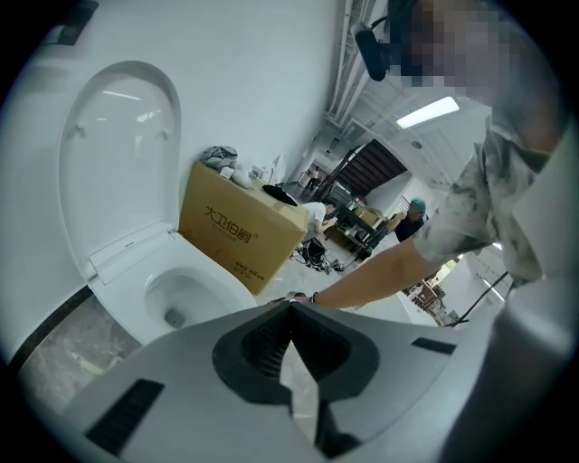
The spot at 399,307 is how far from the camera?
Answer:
41.6 inches.
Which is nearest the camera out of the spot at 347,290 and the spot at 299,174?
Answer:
The spot at 347,290.
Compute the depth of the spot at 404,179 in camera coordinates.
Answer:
130.7 inches.
